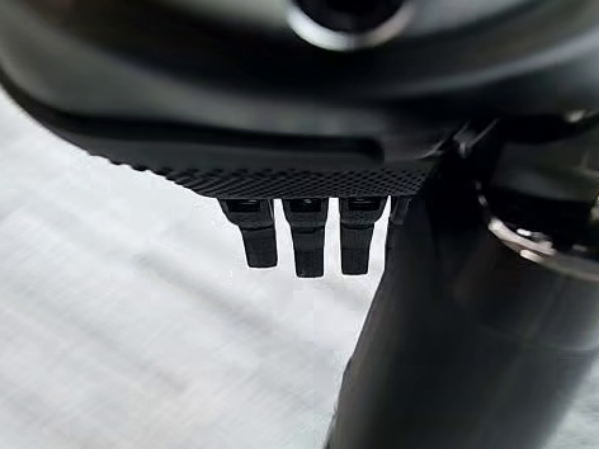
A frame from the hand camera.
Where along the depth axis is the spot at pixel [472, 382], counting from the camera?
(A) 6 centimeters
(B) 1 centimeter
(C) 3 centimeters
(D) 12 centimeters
(A) 6 centimeters

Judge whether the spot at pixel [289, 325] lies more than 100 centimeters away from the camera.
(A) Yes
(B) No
(B) No

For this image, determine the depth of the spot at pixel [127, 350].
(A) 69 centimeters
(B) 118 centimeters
(A) 69 centimeters

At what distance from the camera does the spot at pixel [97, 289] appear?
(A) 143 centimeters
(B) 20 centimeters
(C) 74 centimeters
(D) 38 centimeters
(C) 74 centimeters

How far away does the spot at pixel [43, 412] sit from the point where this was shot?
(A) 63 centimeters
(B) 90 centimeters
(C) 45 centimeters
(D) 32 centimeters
(A) 63 centimeters

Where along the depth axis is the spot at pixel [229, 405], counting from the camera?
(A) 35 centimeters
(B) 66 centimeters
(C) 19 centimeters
(B) 66 centimeters

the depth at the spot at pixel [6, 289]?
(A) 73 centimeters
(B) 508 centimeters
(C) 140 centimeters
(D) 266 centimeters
(A) 73 centimeters

